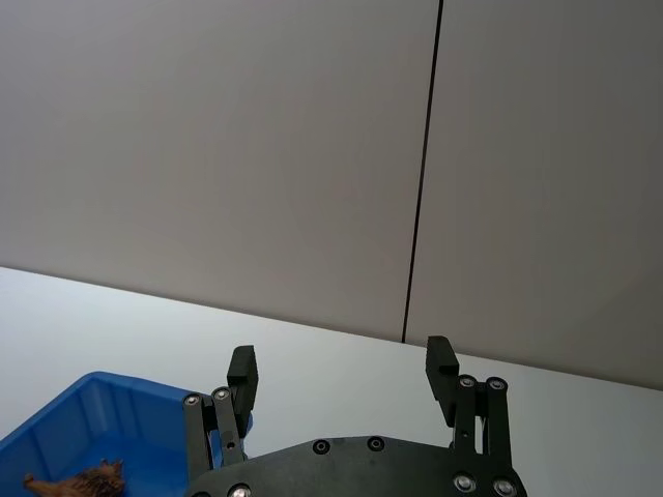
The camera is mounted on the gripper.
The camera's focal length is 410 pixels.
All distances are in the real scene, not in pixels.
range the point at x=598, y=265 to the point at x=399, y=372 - 10 inches
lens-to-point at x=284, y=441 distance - 17 inches
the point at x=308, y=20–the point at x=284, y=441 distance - 18 inches
